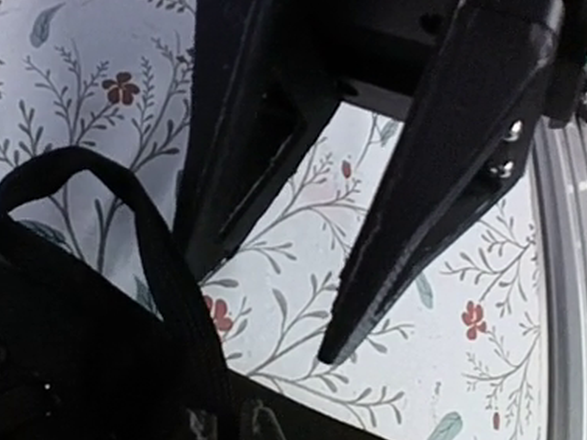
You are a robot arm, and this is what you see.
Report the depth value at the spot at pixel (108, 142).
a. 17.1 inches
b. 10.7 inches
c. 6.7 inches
c. 6.7 inches

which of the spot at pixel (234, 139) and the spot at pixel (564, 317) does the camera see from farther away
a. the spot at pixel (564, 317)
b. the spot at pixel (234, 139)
a. the spot at pixel (564, 317)

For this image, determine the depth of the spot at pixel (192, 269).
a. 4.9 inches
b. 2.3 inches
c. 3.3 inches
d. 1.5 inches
a. 4.9 inches

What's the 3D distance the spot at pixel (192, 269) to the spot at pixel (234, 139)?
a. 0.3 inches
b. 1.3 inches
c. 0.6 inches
b. 1.3 inches

